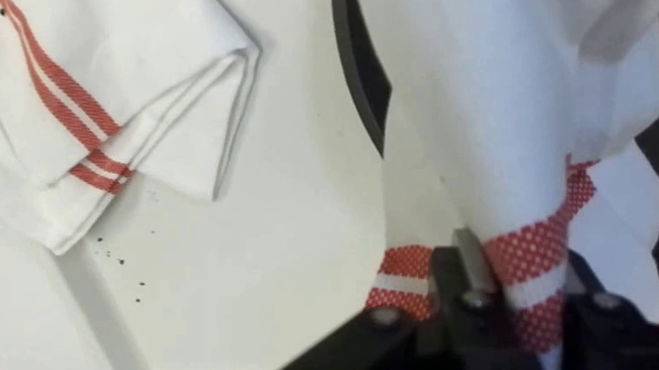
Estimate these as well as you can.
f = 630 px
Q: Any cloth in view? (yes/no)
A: Yes
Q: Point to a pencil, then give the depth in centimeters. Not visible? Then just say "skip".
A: skip
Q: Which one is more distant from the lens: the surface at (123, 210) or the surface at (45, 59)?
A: The surface at (123, 210)
